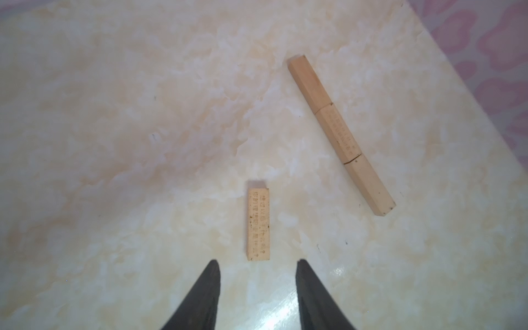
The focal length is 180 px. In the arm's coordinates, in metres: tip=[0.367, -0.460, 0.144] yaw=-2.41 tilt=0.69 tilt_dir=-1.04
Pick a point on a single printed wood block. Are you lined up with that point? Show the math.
Single printed wood block: at (259, 224)
Going straight down, the gripper lands at: (240, 232)
Offset right in the image ≈ 0.020 m
Offset up in the image ≈ 0.010 m
Image right, in the arm's axes = (cos(yaw), sin(yaw)) = (cos(-2.41), sin(-2.41)) = (-0.744, -0.668)
Image up, in the arm's axes = (-sin(yaw), cos(yaw)) = (0.668, -0.744)
Move = offset right × image right + offset up × image up = 0.020 × (-0.744, -0.668) + 0.010 × (0.668, -0.744) = (-0.008, -0.021) m
Goal = tip + move = (0.367, -0.460) + (-0.008, -0.021) = (0.359, -0.481) m
Distance to move = √((-0.008)² + (-0.021)²) = 0.022 m
Lined up (within 0.02 m)? 0.022 ≥ 0.02, so no
